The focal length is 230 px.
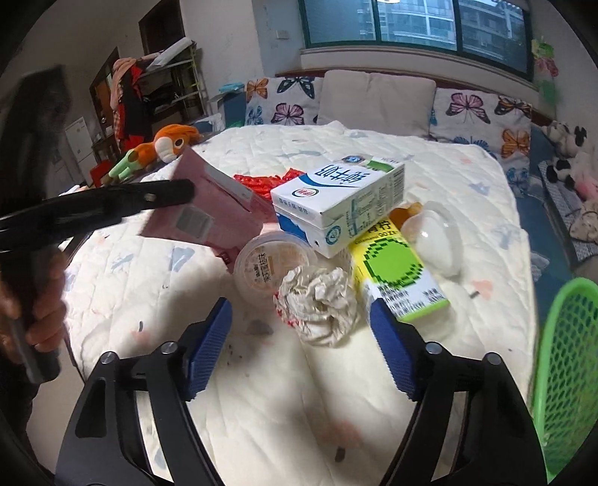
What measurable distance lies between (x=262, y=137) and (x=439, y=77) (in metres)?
1.570

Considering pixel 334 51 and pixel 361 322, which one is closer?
pixel 361 322

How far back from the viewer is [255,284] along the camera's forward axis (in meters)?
0.187

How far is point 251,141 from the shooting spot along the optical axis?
20.74 inches

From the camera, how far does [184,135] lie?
55.1cm

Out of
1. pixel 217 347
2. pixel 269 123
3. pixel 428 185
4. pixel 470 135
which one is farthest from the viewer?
pixel 269 123

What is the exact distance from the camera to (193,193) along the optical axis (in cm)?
15.8

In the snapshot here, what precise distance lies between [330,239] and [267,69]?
5.568ft

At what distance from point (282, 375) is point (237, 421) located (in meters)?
0.051

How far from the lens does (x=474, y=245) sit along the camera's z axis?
0.679 feet

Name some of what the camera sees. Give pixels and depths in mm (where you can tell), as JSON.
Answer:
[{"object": "clear dome lid", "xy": [437, 239]}, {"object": "plastic pudding cup", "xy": [272, 261], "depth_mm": 187}, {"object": "green perforated basket", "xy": [564, 374]}, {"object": "crumpled paper ball", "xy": [318, 303], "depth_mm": 145}]

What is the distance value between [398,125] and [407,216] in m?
0.895

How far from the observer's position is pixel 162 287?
0.225m

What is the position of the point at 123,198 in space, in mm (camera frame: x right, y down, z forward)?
(-91, -22, 91)

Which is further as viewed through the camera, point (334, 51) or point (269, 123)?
point (334, 51)

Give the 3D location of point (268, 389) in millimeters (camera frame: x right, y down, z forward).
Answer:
(-23, 108, 142)

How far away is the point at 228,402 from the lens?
13.5 cm

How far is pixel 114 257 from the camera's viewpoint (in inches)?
10.97
